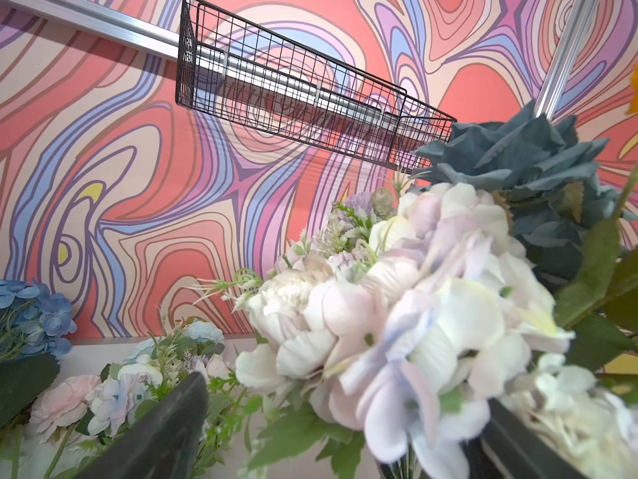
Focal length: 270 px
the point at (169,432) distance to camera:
7.9 centimetres
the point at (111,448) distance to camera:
6.7 centimetres
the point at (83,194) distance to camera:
43.3 centimetres
